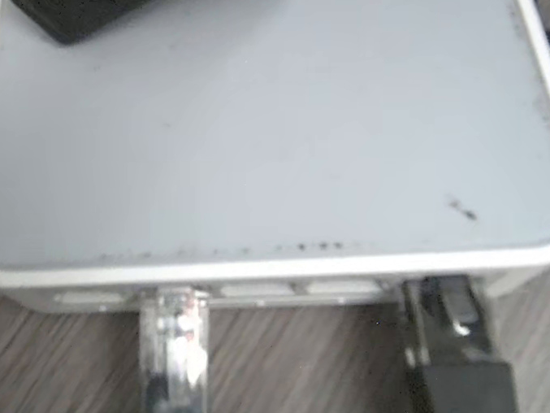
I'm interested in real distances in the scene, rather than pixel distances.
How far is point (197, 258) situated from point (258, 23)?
4.6 centimetres

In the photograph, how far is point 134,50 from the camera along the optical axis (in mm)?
103

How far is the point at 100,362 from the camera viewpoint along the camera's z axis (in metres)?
0.106

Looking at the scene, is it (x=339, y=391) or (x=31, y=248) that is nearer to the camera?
(x=31, y=248)

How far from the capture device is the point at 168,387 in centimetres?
9.2

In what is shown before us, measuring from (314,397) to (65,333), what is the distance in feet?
0.163

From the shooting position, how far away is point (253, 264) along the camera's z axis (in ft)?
0.301

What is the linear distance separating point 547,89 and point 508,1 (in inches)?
0.71

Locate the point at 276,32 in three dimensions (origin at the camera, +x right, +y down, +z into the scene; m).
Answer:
(0.000, -0.032, 0.106)

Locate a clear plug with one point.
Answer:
(175, 340)

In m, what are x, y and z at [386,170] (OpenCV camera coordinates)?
(0.018, -0.006, 0.099)

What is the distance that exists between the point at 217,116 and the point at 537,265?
56mm

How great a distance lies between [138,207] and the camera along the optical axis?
0.093m

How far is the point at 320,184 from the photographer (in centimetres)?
9.7

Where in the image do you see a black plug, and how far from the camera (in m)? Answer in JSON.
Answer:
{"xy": [458, 368], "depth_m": 0.096}

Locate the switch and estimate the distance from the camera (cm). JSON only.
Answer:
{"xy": [271, 116], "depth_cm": 10.1}

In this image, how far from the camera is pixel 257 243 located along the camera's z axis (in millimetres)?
93

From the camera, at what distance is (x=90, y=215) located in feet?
0.301
